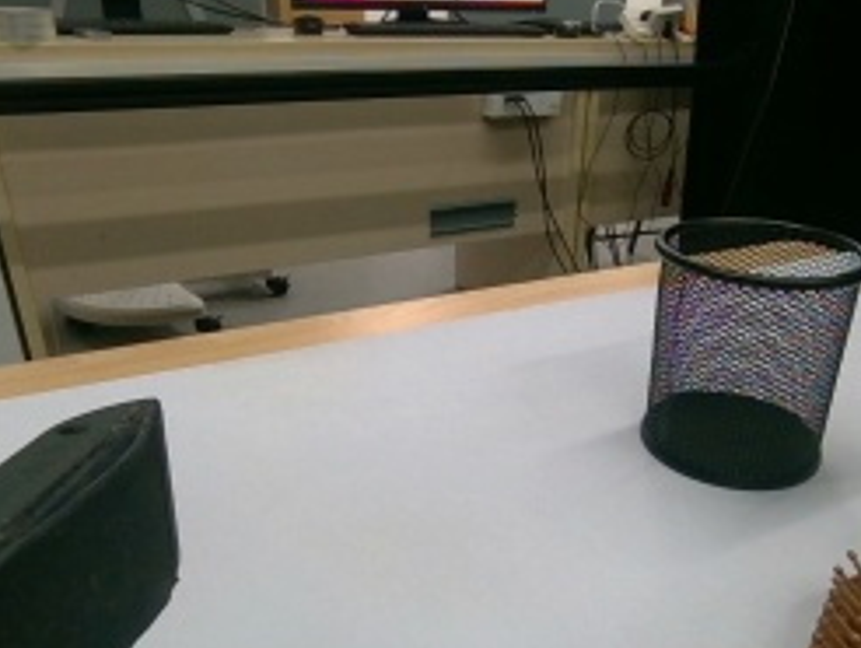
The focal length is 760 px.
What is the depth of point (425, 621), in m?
0.258
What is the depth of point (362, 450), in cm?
35.7
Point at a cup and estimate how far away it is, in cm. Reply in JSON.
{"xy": [761, 281], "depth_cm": 29.2}
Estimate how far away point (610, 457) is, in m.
0.354
